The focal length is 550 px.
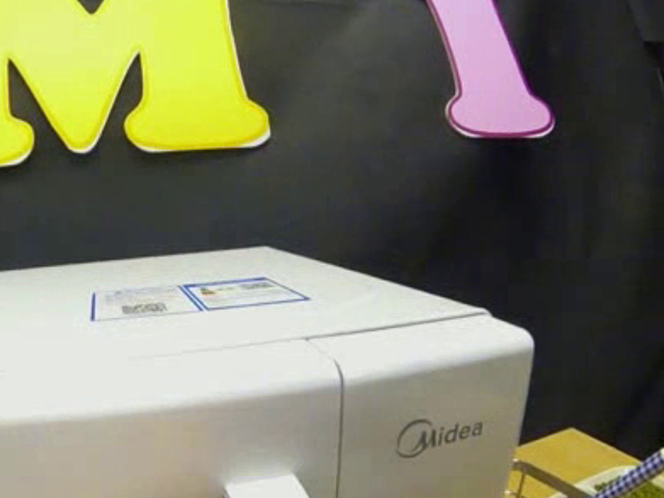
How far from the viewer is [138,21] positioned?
0.48 metres

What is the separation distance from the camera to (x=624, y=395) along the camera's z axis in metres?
0.69

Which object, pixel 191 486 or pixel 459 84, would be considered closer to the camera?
pixel 191 486

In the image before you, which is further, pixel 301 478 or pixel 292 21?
pixel 292 21

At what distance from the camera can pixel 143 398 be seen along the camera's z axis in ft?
0.38

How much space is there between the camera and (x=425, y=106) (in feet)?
1.99

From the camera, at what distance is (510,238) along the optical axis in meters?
0.64

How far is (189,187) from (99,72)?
0.16 meters

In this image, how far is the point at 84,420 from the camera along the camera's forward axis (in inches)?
4.25

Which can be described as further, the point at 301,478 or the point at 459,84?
the point at 459,84

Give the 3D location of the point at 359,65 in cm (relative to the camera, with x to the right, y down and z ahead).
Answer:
(4.1, -23.2, 58.1)

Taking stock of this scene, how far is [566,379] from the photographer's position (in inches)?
26.43

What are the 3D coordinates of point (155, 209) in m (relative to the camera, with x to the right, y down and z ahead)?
(-0.162, -0.043, 0.484)

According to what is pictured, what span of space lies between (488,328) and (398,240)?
0.42 meters

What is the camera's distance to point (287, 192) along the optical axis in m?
0.54

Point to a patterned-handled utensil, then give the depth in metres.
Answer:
(617,490), 0.261 metres

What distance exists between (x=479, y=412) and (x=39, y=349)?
0.440 feet

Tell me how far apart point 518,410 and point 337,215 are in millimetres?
408
